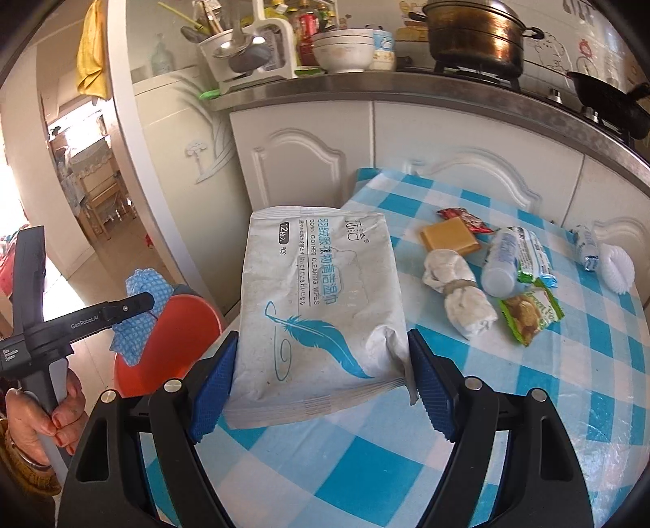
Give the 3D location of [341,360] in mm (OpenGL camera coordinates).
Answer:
(6, -36, -94)

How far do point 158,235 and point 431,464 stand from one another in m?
0.758

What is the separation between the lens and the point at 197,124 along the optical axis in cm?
56.0

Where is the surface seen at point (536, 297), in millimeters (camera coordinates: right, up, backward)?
(212, -29, -187)

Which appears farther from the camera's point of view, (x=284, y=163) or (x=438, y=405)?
(x=284, y=163)

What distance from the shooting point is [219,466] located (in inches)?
5.08

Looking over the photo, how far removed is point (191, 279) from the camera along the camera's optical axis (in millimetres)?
695

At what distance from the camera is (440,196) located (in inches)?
14.94

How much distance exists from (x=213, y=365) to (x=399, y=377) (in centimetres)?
7.5

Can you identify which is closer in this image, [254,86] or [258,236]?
[258,236]

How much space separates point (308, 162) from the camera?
0.544 meters

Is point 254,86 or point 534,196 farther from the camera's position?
point 254,86

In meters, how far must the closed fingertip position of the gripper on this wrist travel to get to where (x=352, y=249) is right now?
0.048

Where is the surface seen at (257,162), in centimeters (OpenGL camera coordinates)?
(-18.8, 29.0, -61.9)

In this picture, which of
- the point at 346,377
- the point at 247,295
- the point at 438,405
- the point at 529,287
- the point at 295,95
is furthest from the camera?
the point at 295,95

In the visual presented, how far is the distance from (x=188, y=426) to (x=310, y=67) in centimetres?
59.5

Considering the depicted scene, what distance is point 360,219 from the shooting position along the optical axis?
0.141 m

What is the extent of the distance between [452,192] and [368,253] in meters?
0.354

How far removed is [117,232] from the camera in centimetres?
178.0

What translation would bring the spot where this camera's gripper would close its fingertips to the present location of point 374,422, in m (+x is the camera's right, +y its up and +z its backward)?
(0.033, -0.075, -0.026)

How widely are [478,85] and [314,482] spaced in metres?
0.503

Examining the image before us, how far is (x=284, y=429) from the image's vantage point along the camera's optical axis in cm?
15.4

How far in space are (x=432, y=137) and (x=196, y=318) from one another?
0.528 metres

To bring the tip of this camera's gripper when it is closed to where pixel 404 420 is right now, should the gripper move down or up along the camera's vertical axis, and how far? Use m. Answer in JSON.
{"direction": "down", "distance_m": 0.075}

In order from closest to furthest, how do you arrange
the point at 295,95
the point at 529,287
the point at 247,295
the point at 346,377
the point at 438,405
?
1. the point at 438,405
2. the point at 346,377
3. the point at 247,295
4. the point at 529,287
5. the point at 295,95

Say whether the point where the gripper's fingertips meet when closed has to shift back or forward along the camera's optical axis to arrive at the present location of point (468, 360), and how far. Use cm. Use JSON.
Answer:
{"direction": "forward", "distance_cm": 5.1}

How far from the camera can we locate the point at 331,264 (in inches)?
4.93
